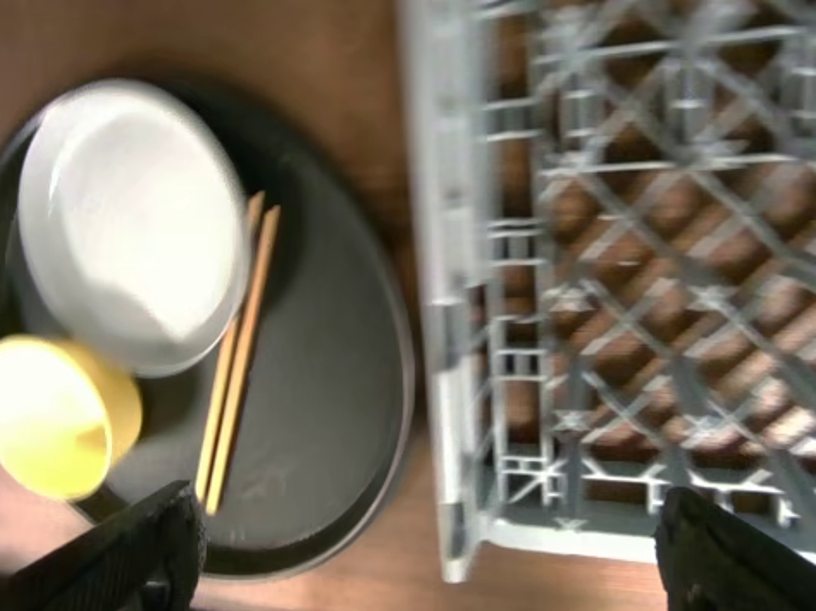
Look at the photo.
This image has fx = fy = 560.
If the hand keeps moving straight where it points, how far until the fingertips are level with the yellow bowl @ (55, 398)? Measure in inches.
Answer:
11 inches
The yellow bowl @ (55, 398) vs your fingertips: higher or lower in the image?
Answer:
Higher
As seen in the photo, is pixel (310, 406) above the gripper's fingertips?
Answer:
Yes
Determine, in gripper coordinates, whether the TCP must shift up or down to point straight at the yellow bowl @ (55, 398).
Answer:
Down
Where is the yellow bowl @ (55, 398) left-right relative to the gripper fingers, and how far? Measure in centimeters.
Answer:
Left by 29 centimeters
